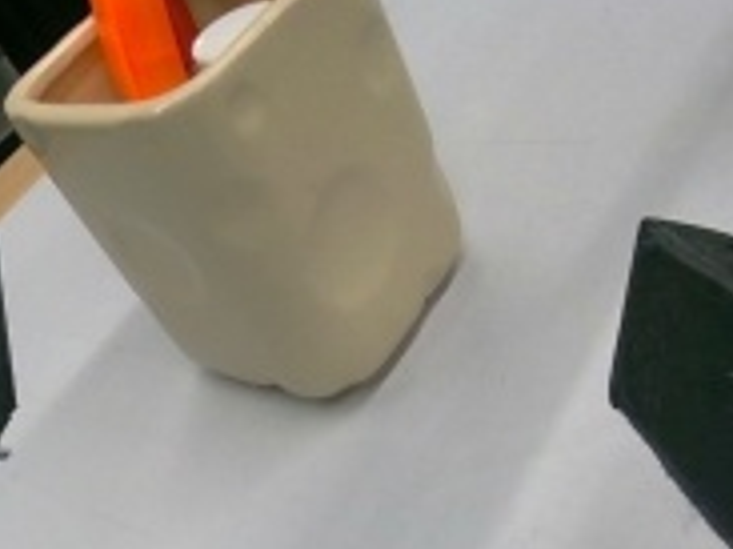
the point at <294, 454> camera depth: 25 cm
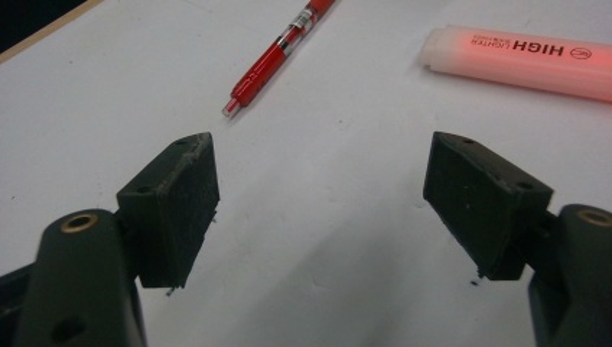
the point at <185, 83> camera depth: 21 cm
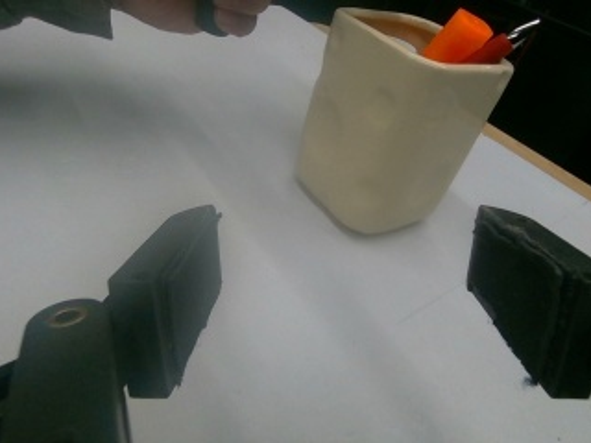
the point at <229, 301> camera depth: 19 cm
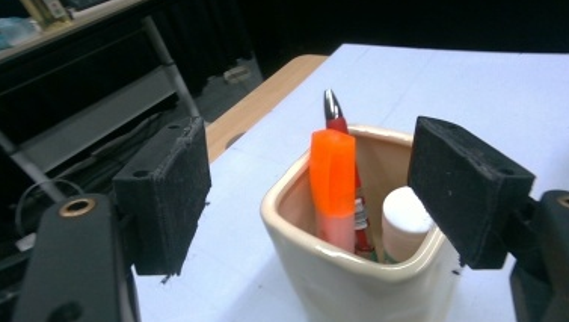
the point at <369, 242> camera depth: 18 cm
